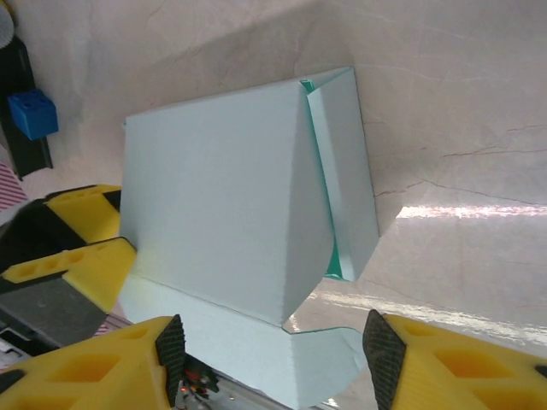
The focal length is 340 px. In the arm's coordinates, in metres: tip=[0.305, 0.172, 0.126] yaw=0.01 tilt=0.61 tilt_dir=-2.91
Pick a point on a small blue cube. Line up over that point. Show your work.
Small blue cube: at (32, 110)
Going straight down, the gripper lands at: (402, 168)
Offset right in the picture ≈ -0.375 m
Offset up in the picture ≈ -0.026 m (measured parallel to the ground, though from here the point appears above the landing spot)
Picture right, in the arm's axes = (cos(yaw), sin(yaw)) = (cos(0.01), sin(0.01)) = (1.000, 0.010)
Picture up, in the arm's axes = (-sin(yaw), cos(yaw)) = (-0.010, 1.000)
Move = offset right × picture right + offset up × picture up = -0.375 × (1.000, 0.010) + (-0.026) × (-0.010, 1.000) = (-0.375, -0.030) m
Goal = tip + move = (0.305, 0.172) + (-0.375, -0.030) = (-0.070, 0.142) m
Distance to move = √((-0.375)² + (-0.030)²) = 0.376 m
Already lined up (within 0.02 m)? 0.376 ≥ 0.02, so no
